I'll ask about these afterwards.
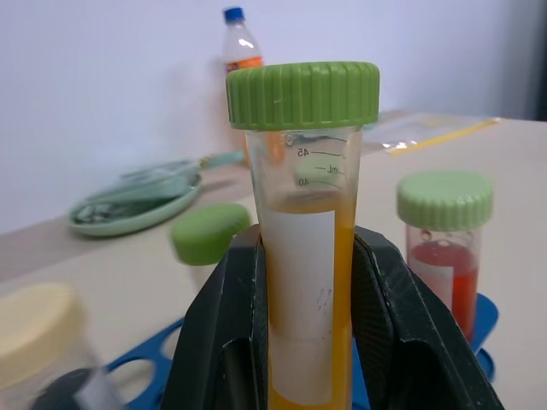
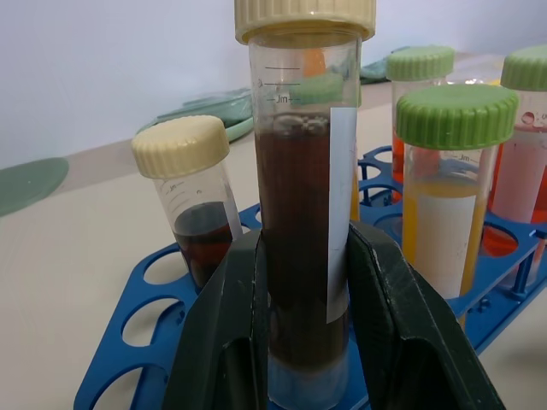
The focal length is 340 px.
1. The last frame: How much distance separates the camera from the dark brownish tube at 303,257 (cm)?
The depth of the dark brownish tube at 303,257 is 8.4 centimeters.
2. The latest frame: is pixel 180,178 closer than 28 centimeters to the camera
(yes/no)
yes
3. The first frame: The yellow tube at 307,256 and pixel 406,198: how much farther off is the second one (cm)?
Relative to the yellow tube at 307,256, pixel 406,198 is further back by 5.6 centimeters.
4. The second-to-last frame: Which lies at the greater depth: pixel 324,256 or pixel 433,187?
Measured from the camera, the farther of pixel 324,256 and pixel 433,187 is pixel 433,187.
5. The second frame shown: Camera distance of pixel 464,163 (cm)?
Along the camera's viewing axis, pixel 464,163 is 10.8 centimeters out.
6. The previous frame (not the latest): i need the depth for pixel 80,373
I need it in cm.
Pixel 80,373 lies at roughly 12.0 centimeters from the camera.
